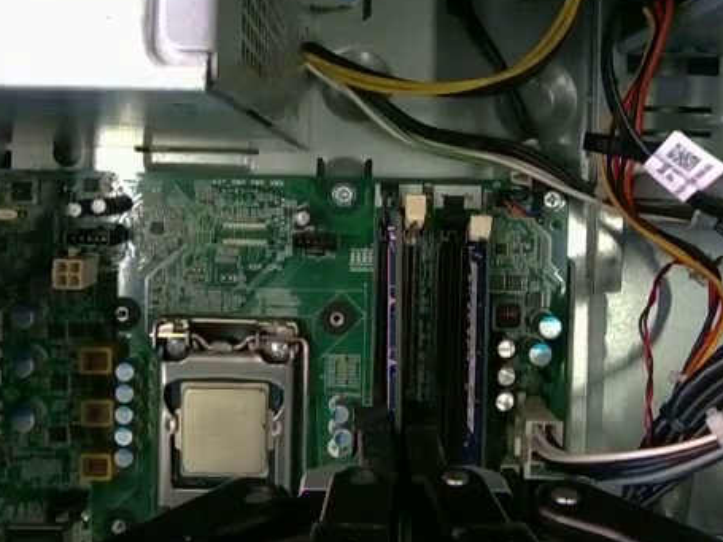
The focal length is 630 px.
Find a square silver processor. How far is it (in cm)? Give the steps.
Pixel: (221, 441)
Edge pixels: (222, 383), (222, 476)
Apparent size = 476 - 383 = 93 px
Actual size ~ 3.2 cm
Distance = focal length * actual size / apparent size = 630 * 3.2 / 93 = 21.7 cm
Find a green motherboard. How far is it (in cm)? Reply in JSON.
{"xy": [94, 347], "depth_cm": 21.2}
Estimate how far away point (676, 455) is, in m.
0.16
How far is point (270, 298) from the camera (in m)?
0.22
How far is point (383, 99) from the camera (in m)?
0.21
